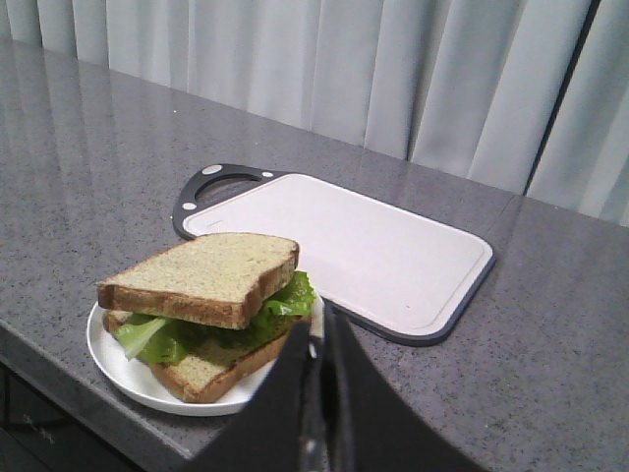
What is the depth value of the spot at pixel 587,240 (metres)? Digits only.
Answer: 0.639
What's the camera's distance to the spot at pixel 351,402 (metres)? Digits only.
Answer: 0.078
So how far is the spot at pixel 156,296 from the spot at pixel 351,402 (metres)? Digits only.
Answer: 0.270
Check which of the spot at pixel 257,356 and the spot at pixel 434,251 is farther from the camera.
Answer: spot at pixel 434,251
